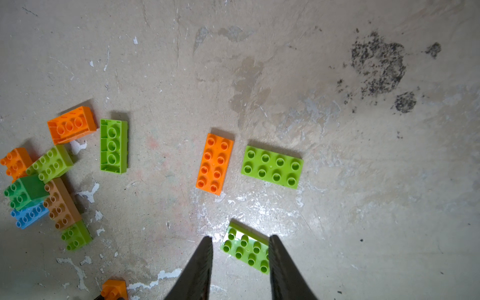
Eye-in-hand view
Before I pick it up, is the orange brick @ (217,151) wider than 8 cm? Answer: no
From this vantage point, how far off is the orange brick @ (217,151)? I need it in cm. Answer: 19.6 cm
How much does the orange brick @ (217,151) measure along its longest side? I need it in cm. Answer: 6.3 cm
